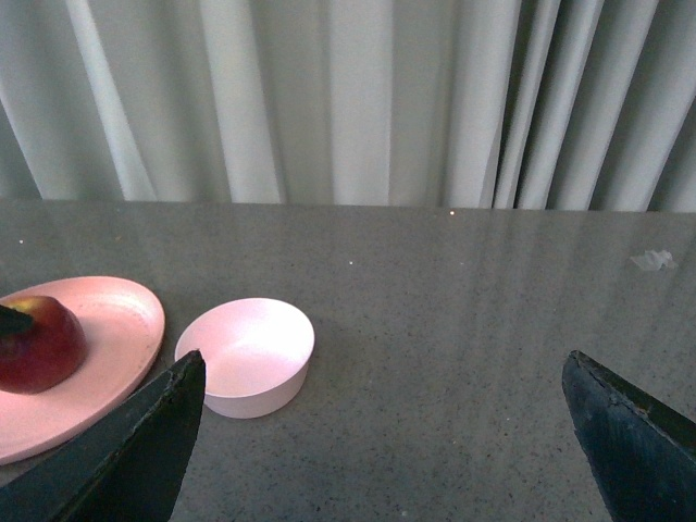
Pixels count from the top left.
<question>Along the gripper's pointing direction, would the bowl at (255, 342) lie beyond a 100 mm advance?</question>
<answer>Yes</answer>
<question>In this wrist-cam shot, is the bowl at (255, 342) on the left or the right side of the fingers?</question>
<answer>left</answer>
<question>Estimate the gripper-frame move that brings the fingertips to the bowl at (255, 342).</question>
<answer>Left by 105 mm, then down by 222 mm, then forward by 272 mm</answer>
